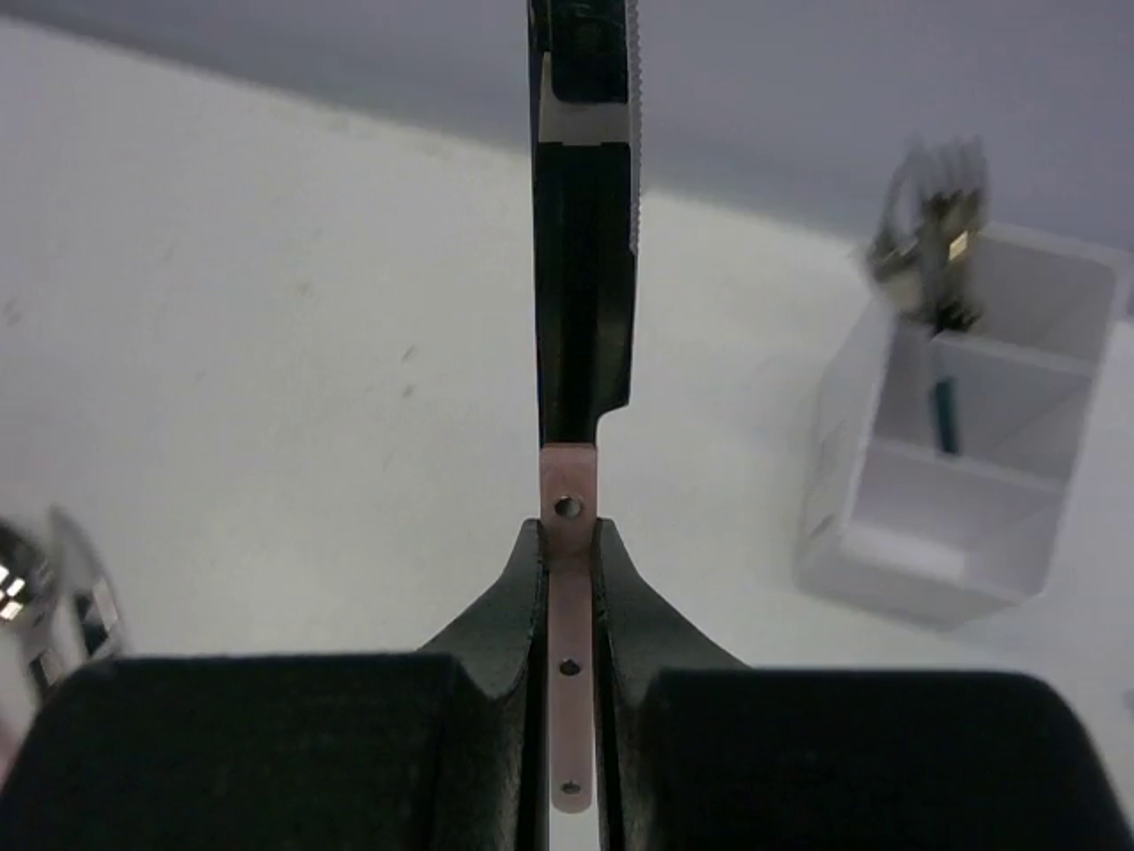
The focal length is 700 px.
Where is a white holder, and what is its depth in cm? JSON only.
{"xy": [915, 532], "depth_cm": 38.0}
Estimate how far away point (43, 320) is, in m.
0.44
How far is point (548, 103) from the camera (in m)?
0.10
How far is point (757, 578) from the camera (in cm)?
37.8
